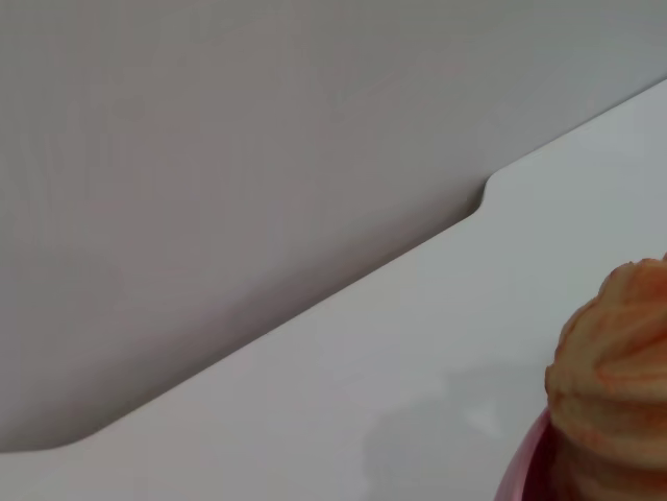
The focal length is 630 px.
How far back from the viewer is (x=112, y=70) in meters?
0.248

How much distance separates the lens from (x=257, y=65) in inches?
11.55

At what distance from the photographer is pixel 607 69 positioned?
1.769ft

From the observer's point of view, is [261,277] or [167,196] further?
[261,277]

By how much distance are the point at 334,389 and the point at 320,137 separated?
0.454 feet

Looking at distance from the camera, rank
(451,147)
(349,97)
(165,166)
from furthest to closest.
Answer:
(451,147)
(349,97)
(165,166)

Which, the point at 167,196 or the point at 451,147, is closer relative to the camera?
the point at 167,196

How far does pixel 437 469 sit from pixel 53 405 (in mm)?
196

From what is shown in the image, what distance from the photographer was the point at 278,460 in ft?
1.027

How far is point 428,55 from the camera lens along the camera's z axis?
372 mm

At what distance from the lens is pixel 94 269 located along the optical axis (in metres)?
0.296

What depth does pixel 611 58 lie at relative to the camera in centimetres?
53.2

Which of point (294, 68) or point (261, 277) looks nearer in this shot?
point (294, 68)

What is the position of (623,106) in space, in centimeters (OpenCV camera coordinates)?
(27.4, -13.5, 59.1)

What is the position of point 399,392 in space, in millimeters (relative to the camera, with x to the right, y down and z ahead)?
(40, 76, 345)

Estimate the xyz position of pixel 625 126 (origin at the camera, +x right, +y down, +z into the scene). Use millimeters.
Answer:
(263, -111, 564)

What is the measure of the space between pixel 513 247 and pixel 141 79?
27.9 cm

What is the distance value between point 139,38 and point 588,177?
37.9 cm

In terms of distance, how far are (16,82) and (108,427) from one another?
18.0 centimetres

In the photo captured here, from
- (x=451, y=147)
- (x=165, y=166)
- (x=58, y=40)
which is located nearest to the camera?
(x=58, y=40)

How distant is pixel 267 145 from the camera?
325 mm

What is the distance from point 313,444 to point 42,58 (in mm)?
211

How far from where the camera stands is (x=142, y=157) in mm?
279
